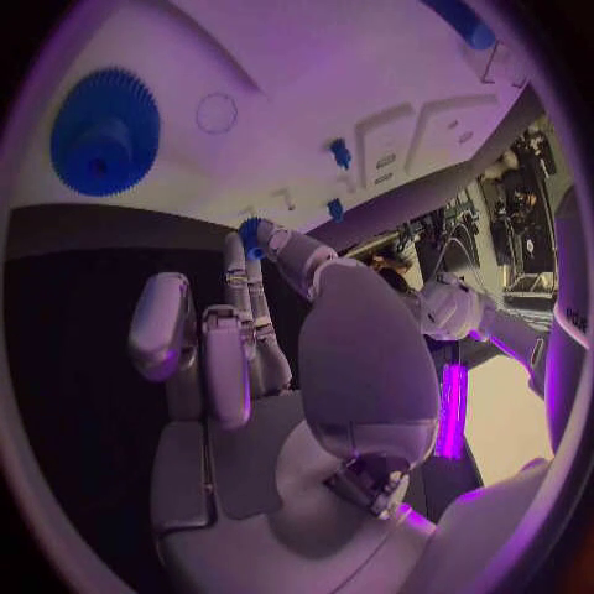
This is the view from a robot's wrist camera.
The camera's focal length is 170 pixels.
Range to pixel (x=161, y=208)?
11.2 cm
Is pixel (x=371, y=151) nearer the camera than pixel (x=210, y=140), or is it the reverse?
Pixel (x=210, y=140)
Pixel (x=337, y=215) and pixel (x=220, y=199): which is further from the camera?
Pixel (x=337, y=215)
Give me the depth of pixel (x=387, y=154).
14.6 cm
Quick one: depth of pixel (x=248, y=149)?
10.2 cm
